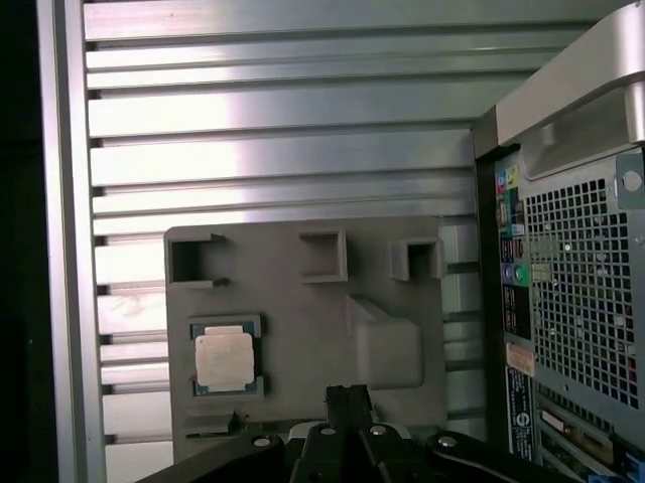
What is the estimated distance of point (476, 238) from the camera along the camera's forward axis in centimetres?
32.6

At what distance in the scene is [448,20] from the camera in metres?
0.327

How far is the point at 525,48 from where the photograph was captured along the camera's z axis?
0.328 metres

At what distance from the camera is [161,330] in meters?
0.319

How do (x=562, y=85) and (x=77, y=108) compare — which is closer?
(x=562, y=85)

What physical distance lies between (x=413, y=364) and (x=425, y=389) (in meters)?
0.159

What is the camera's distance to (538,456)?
30.2 centimetres

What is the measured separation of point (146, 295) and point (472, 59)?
0.328 meters

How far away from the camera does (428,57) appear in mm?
326

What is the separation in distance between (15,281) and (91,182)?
109.6 centimetres

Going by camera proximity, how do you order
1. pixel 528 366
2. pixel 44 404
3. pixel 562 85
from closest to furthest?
1. pixel 562 85
2. pixel 528 366
3. pixel 44 404

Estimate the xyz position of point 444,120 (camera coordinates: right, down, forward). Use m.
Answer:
(0.101, -0.104, 0.326)

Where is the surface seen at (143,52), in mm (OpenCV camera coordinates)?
(-145, -159, 323)

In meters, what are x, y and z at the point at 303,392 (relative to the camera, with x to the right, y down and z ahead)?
(-0.014, 0.115, 0.314)

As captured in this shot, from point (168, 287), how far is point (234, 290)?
0.180 ft

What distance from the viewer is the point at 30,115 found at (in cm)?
114.5

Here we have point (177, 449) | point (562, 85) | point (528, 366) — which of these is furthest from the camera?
point (177, 449)

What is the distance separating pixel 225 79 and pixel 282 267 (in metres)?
0.160

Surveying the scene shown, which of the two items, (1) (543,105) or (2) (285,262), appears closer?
(1) (543,105)

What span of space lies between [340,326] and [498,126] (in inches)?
7.30

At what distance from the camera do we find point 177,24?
0.323 meters

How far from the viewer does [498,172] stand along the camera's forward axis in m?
0.303

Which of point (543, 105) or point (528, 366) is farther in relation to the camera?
point (528, 366)
